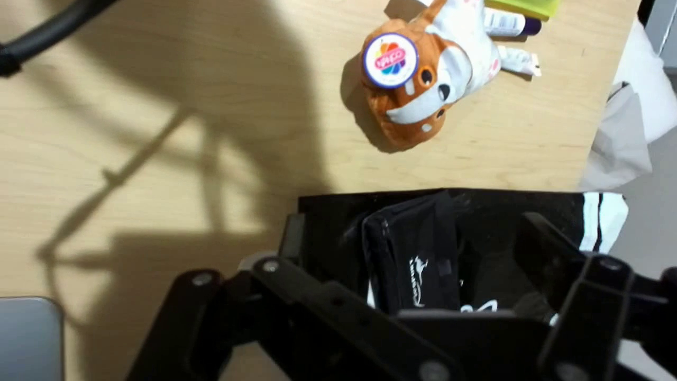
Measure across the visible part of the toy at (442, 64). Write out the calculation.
Actual size: about 11.6 cm
Edges: (367, 98), (492, 42)
Size in pixels = sqrt((492 - 367)^2 + (98 - 42)^2) = 137 px
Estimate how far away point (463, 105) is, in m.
0.379
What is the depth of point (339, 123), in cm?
34.1
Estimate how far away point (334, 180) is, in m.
0.356
